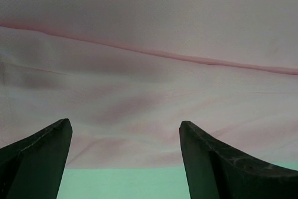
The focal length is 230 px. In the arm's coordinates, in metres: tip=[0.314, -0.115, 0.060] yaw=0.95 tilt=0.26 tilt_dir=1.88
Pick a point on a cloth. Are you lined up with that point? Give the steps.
Cloth: pixel (137, 43)
Spot straight below the gripper: (117, 88)
Error right in the image ≈ 0.015 m
Error up in the image ≈ 0.037 m
Image right, in the arm's axes = (cos(yaw), sin(yaw)) = (cos(0.95), sin(0.95)) = (0.582, 0.813)
Image up, in the arm's axes = (-sin(yaw), cos(yaw)) = (-0.813, 0.582)
Move = error right × image right + error up × image up = 0.015 × (0.582, 0.813) + 0.037 × (-0.813, 0.582) = (-0.021, 0.034) m
Goal = tip + move = (0.314, -0.115) + (-0.021, 0.034) = (0.293, -0.081) m
Length of the move = √((-0.021)² + 0.034²) = 0.040 m
Lined up (within 0.02 m)? 0.040 ≥ 0.02, so no
